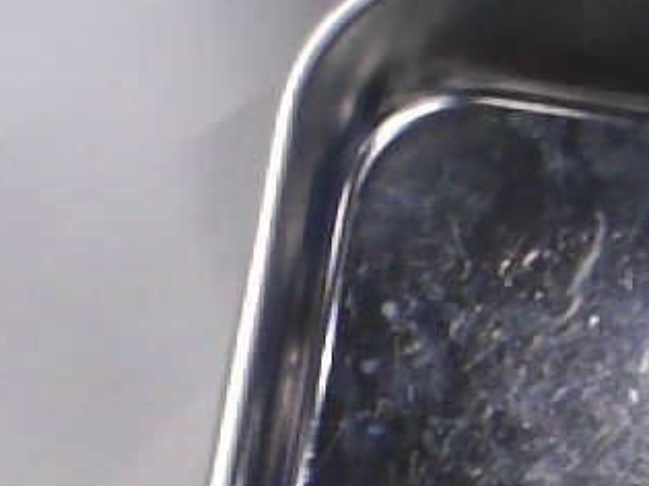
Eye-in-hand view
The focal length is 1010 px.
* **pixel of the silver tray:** (575, 377)
